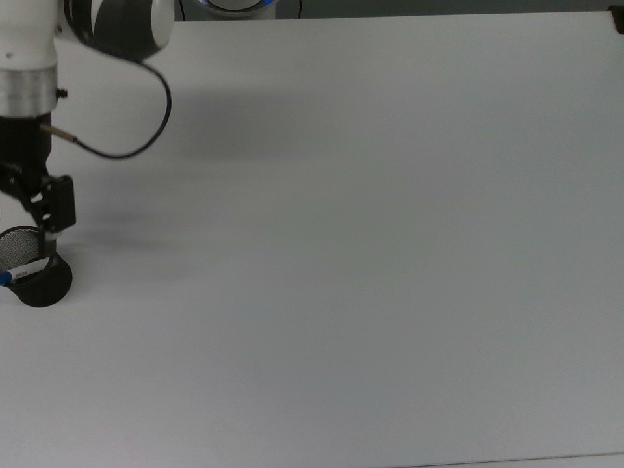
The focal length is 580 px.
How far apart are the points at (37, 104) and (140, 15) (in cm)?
13.8
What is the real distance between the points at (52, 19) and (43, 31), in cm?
1.5
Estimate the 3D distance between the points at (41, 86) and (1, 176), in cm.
12.8
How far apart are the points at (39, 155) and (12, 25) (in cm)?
14.1
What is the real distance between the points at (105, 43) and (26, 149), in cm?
13.9
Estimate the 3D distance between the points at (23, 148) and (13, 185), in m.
0.051
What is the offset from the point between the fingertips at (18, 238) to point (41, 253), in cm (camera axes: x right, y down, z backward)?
3.9, 1.6, 2.6
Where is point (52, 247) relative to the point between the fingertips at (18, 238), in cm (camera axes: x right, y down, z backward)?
5.0, 1.0, 2.1
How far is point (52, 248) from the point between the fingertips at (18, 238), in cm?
5.5
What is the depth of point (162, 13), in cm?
61.0
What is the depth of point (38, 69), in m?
0.573
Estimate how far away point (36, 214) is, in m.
0.646
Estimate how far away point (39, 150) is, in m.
0.620
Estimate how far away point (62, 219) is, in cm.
65.2
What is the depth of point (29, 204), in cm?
63.8
